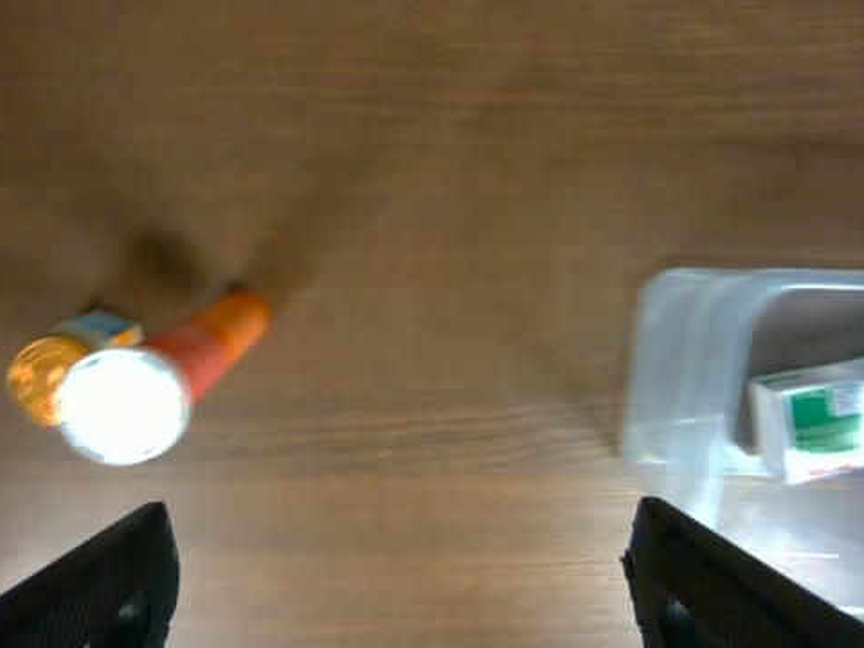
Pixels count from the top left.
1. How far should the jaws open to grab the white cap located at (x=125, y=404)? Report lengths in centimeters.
3.5 cm.
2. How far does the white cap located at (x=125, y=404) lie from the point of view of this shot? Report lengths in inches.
6.6 in.
